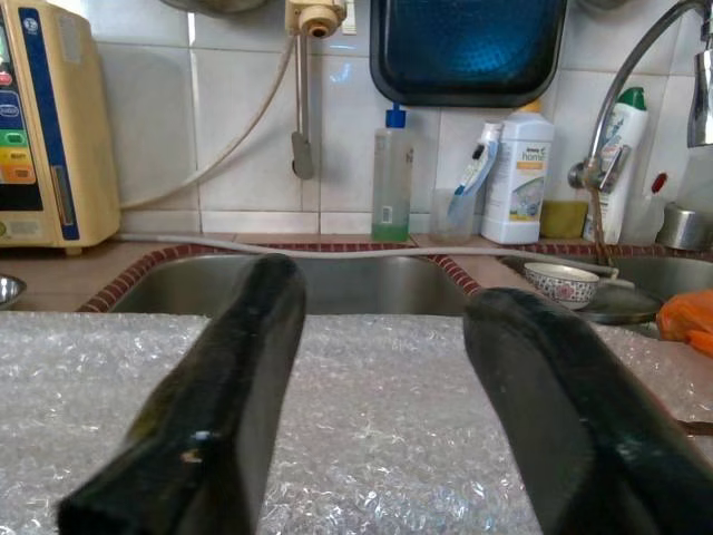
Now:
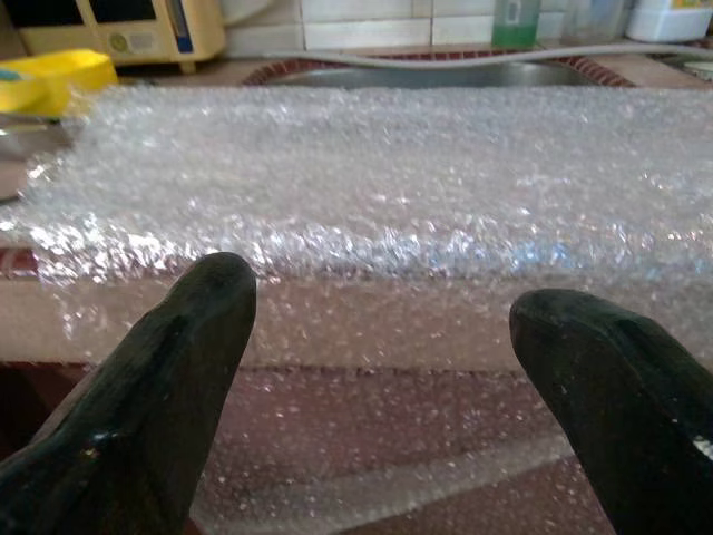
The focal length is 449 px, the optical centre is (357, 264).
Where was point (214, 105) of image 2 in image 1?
[69, 332]
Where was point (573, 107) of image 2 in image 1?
[416, 337]
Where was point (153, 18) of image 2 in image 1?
[39, 209]
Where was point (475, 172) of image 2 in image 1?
[316, 421]
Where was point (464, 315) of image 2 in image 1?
out of view
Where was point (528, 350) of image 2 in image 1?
on the gripper
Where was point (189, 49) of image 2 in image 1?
[75, 236]
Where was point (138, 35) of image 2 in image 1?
[20, 222]
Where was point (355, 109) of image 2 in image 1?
hidden
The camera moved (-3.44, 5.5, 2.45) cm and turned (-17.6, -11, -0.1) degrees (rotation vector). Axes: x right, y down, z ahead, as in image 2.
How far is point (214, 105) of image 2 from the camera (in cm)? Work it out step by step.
In image 1: (69, 332)
Lens distortion: small
Without the rotation = (69, 332) rotated by (17.6, 11, 0.1) degrees = (179, 192)
Disparity in y = 192 - 105 = 87 px
Pixels from centre = 192 - 264 = -72 px
Depth = (focal length * move down - pixels from centre * move ahead) / disparity = (449 * 5.5 - (-72) * 2.45) / 87 = (2469.5 - (-176.4)) / 87 = 2645.9 / 87 = 30.4 cm
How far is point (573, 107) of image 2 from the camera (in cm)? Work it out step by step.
In image 1: (416, 337)
Lens distortion: small
Without the rotation = (416, 337) rotated by (17.6, 11, 0.1) degrees = (507, 198)
Disparity in y = 198 - 107 = 91 px
Pixels from centre = 198 - 264 = -66 px
Depth = (focal length * move down - pixels from centre * move ahead) / disparity = (449 * 5.5 - (-66) * 2.45) / 91 = (2469.5 - (-161.7)) / 91 = 2631.2 / 91 = 28.9 cm
